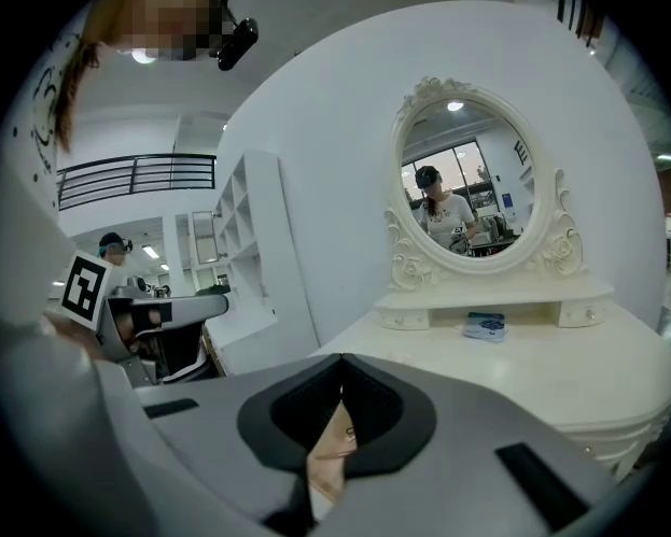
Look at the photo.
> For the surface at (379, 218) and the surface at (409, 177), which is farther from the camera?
the surface at (379, 218)
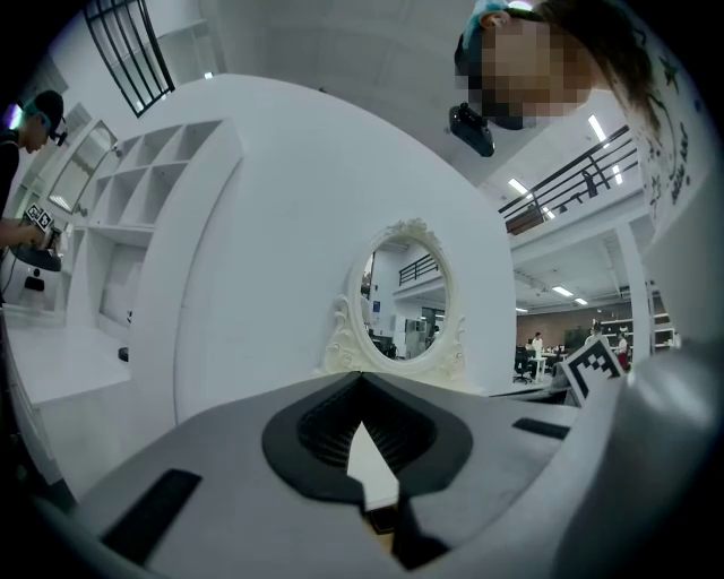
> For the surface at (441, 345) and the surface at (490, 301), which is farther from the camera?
the surface at (490, 301)
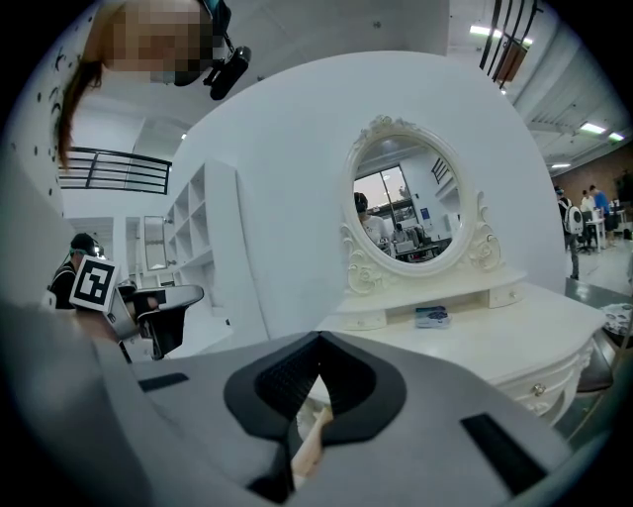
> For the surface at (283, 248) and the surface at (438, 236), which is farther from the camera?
the surface at (283, 248)
